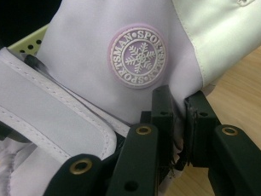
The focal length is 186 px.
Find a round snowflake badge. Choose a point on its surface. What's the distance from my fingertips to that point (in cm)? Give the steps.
Where the fingertips would meet: at (172, 104), depth ≈ 11.2 cm
Round snowflake badge: at (137, 56), depth ≈ 9.0 cm
Ahead = object depth − fingertip depth = 9.0 − 11.2 = -2.2 cm
Right of the fingertips ≈ -1.8 cm
Down from the fingertips ≈ -2.4 cm
Distance = √(ahead² + right² + down²) = √((-2.2)² + (-1.8)² + (-2.4)²) = 3.7 cm
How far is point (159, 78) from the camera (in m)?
0.096
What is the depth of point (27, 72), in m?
0.088
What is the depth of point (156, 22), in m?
0.089
